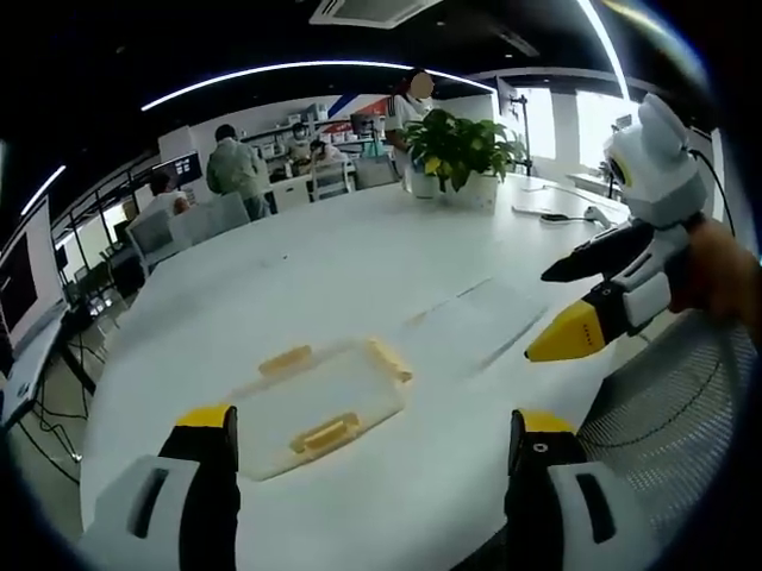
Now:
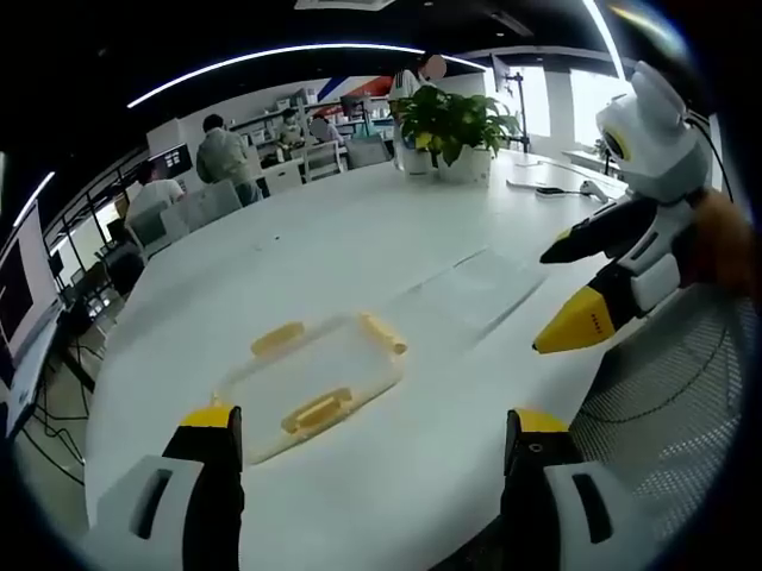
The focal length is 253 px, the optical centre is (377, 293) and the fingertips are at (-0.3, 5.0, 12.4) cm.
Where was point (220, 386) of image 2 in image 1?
[226, 402]
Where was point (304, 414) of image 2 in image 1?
[312, 436]
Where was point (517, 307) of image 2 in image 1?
[519, 337]
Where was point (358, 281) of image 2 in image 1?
[365, 307]
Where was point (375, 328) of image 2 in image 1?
[381, 355]
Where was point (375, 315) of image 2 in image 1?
[381, 342]
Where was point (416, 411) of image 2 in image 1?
[419, 436]
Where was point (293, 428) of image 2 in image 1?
[301, 449]
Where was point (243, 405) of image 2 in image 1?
[242, 412]
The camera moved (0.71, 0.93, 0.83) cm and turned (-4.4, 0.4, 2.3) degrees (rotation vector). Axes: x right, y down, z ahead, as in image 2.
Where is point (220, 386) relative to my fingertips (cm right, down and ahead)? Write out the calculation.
Match in image 1: (226, 402)
Lens distortion: too large to triangulate
Estimated depth ≈ 22.6 cm
Right of the camera ≈ -17.3 cm
Down from the camera ≈ 10.2 cm
Offset = (right, down, depth) − fingertips = (-17.3, 10.2, 22.6) − (-0.3, 5.0, 12.4) = (-17.0, 5.2, 10.2) cm
Is that point where the fingertips would close? no
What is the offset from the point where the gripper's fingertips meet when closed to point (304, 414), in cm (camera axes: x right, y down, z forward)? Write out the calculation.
Match in image 1: (312, 436)
Lens distortion: large, but it has little effect on this depth
With the camera's turn undone = (312, 436) rotated by (4.4, -0.4, -2.3) degrees = (318, 414)
Parallax in x = 318 − 304 = 14 px
Pixels from centre = 318 − 377 = -59 px
Depth = (focal length × move right − pixels from centre × move ahead) / parallax = (253 × 0.71 − (-59) × 0.83) / 14 = (179.63 − (-48.97)) / 14 = 228.6 / 14 = 16.3 cm
Right of the camera ≈ -5.4 cm
Down from the camera ≈ 8.7 cm
Offset = (right, down, depth) − fingertips = (-5.4, 8.7, 16.3) − (-0.3, 5.0, 12.4) = (-5.1, 3.7, 3.9) cm
Is that point where the fingertips would close? no
